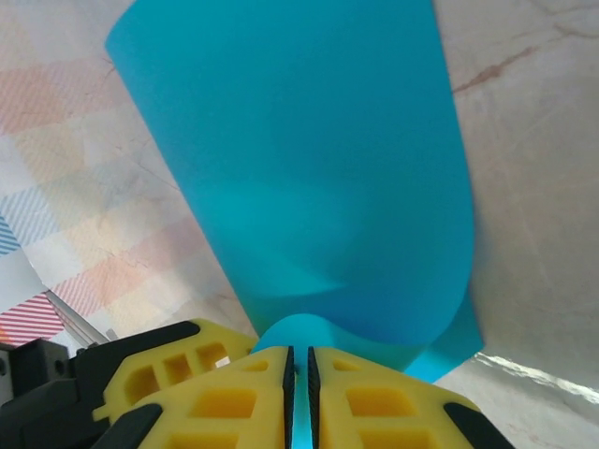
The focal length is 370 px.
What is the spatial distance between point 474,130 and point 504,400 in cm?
6.5

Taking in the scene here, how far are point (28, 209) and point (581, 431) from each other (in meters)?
0.455

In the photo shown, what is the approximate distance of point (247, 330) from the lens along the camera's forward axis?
16.1 centimetres

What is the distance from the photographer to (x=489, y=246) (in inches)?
2.80

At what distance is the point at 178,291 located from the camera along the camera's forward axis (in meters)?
0.194

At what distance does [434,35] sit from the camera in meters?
0.060

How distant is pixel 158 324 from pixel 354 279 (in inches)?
7.77

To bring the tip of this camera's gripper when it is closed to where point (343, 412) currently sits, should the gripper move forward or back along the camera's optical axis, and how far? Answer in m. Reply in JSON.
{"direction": "back", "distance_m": 0.033}

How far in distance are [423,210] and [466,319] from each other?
28 mm

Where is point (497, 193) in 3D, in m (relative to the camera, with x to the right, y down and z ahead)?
(0.036, -0.006, 0.066)

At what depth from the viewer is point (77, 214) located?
26.0 cm

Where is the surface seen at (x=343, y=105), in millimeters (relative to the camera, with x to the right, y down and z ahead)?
(10, -25, 77)

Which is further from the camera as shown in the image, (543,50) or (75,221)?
(75,221)

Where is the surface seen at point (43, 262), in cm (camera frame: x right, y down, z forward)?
(-33.4, 4.8, 48.4)

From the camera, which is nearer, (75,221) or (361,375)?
(361,375)

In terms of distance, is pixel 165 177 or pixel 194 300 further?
pixel 194 300

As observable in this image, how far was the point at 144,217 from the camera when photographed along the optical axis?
0.179 meters

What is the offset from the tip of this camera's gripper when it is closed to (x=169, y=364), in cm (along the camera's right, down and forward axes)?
(-4.4, 1.1, 3.0)

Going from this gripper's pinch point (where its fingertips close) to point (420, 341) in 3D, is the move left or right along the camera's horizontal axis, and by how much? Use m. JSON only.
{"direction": "right", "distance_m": 0.029}

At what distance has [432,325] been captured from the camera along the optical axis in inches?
3.33

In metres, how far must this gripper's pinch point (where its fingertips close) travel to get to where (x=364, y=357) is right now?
0.016

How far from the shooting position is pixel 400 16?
62mm

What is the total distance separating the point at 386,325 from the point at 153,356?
7.8 centimetres

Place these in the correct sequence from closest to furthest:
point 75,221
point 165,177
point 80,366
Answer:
point 80,366 → point 165,177 → point 75,221

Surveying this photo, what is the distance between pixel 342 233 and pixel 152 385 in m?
0.085

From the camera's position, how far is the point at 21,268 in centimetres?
61.1

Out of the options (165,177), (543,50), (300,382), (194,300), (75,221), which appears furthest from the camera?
(75,221)
